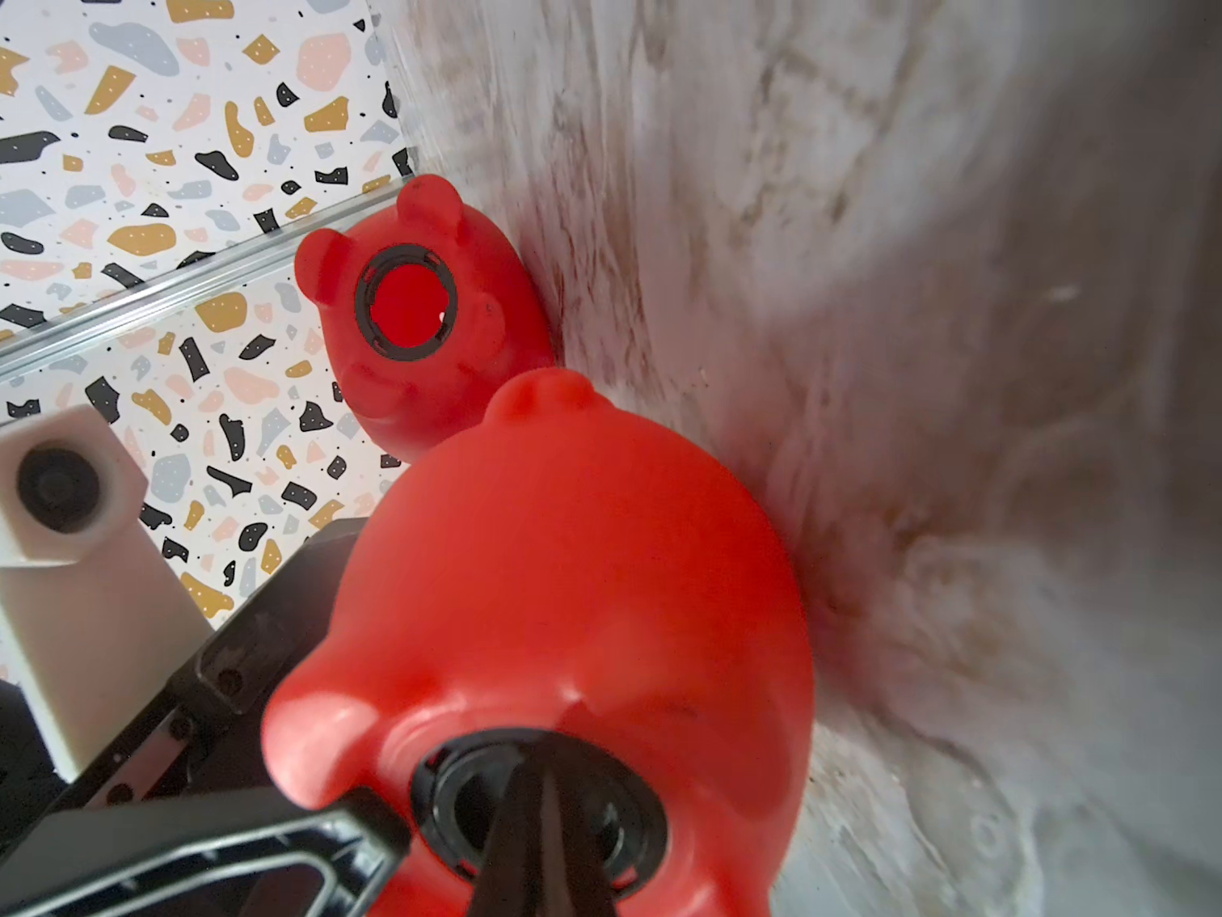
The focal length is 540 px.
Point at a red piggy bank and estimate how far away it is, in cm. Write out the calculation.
Pixel: (570, 594)
Opposite edges: (294, 669), (811, 669)
Span in pixels = 811 - 294 = 517 px
Real span ~ 8.7 cm
Depth = focal length * real span / span in pixels = 540 * 8.7 / 517 = 9.1 cm
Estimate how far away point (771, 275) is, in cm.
8.7
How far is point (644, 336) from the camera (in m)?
0.15
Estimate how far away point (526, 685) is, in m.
0.08
